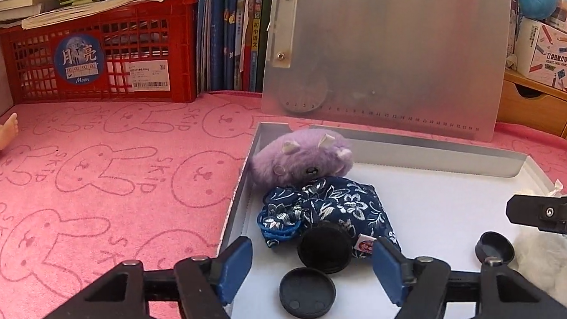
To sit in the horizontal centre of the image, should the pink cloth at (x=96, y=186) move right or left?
Right
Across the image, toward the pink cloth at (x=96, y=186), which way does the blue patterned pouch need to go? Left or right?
Left
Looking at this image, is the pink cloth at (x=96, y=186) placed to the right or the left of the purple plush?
Left
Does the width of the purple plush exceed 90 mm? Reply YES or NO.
NO
